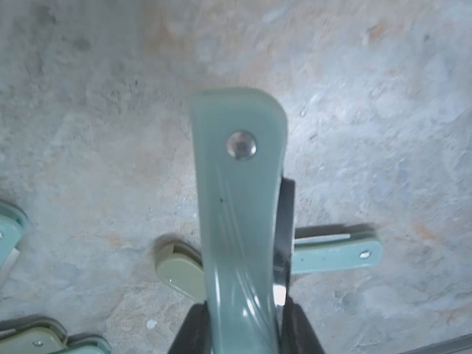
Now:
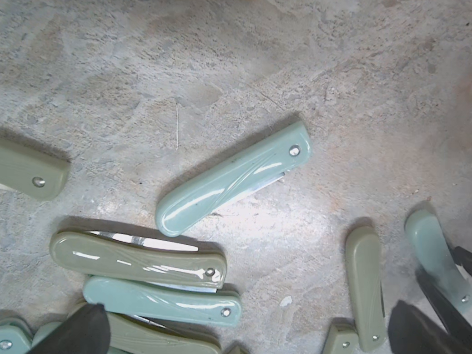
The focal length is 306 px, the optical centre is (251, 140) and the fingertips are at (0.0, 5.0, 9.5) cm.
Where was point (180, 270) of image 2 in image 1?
[14, 351]
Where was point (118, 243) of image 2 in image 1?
out of view
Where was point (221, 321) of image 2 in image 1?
out of view
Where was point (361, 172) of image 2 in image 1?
[113, 201]
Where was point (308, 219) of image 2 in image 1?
[101, 264]
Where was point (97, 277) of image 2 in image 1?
out of view
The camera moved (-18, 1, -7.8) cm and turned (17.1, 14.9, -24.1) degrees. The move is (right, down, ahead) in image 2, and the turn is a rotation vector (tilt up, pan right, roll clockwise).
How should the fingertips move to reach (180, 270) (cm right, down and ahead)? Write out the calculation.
In image 1: (14, 351)
Lens distortion: small
Corrected for the turn = (14, 351) rotated by (-17.1, -14.9, 24.1) degrees = (-438, 414)
Parallax in x = -438 - 180 = -618 px
Pixels from centre = -438 - 251 = -689 px
Depth = (focal length * move right - pixels from centre * move ahead) / parallax = (306 * (-18) - (-689) * (-7.8)) / (-618) = (-5508 - 5374.2) / (-618) = -10882.2 / (-618) = 17.6 cm
Right of the camera ~ -4.1 cm
Down from the camera ~ 7.0 cm
From the fingertips = (right, down, depth) - fingertips = (-4.1, 7.0, 17.6) - (0.0, 5.0, 9.5) = (-4.1, 2.0, 8.1) cm
Between the fingers? no
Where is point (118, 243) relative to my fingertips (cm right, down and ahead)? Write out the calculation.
In image 1: out of view, so can't triangulate
Depth ~ 16.9 cm
Right of the camera ~ -7.3 cm
Down from the camera ~ 5.3 cm
From the fingertips = (right, down, depth) - fingertips = (-7.3, 5.3, 16.9) - (0.0, 5.0, 9.5) = (-7.3, 0.3, 7.4) cm
Between the fingers? no
